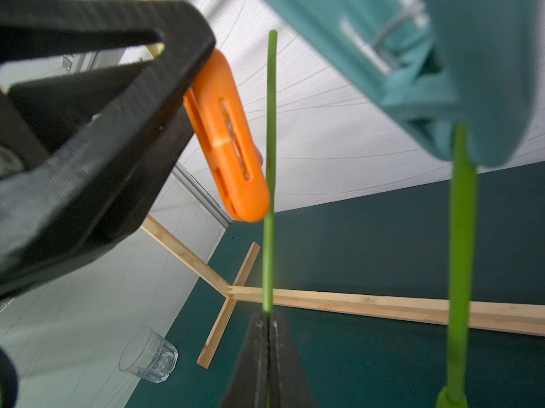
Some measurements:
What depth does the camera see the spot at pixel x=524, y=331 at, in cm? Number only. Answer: 25.5
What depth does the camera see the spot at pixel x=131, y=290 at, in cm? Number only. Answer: 59.3
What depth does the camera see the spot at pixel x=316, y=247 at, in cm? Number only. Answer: 51.6
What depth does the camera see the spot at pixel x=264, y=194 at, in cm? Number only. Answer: 8.9
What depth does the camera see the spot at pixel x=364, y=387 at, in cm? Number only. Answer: 29.9
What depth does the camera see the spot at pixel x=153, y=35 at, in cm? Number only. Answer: 6.7
